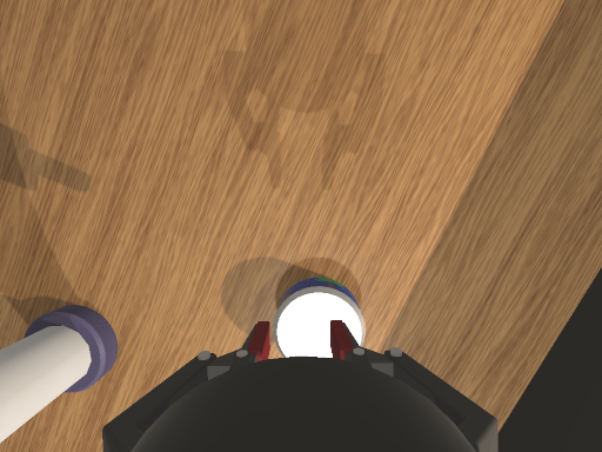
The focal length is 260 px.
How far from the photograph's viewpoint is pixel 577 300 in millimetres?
252

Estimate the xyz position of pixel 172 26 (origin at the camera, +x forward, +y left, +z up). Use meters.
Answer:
(0.242, 0.121, 0.188)

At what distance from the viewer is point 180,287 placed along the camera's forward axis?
0.890 feet

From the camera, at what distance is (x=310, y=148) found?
248 millimetres

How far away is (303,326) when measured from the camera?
0.232m

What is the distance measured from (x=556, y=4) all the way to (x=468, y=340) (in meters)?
0.318

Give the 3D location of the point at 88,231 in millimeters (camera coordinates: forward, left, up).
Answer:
(269, 223, -6)

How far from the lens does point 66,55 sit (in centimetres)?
25.0

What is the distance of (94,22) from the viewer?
0.245 metres

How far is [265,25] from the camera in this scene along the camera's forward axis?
0.238 metres

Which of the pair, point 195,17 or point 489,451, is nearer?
point 489,451

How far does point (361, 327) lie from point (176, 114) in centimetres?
26.7

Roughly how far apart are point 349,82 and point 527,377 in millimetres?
345

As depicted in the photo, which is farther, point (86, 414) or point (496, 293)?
point (86, 414)

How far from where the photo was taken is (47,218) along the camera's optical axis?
0.270m

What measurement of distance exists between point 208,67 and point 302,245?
0.634 feet

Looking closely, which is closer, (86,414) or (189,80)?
(189,80)
